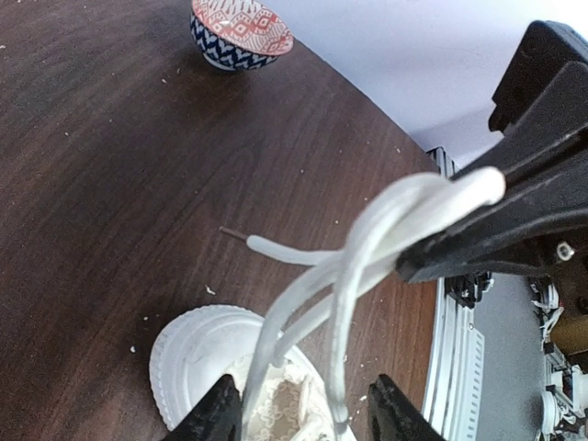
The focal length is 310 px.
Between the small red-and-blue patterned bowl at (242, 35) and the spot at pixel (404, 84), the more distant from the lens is the spot at pixel (404, 84).
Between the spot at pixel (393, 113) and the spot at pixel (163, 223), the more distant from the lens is the spot at pixel (393, 113).
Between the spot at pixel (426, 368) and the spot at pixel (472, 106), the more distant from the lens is the spot at pixel (472, 106).
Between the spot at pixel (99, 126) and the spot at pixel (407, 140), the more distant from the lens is the spot at pixel (407, 140).
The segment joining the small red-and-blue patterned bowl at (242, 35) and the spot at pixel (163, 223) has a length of 250mm.
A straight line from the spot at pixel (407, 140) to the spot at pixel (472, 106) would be 150mm long.
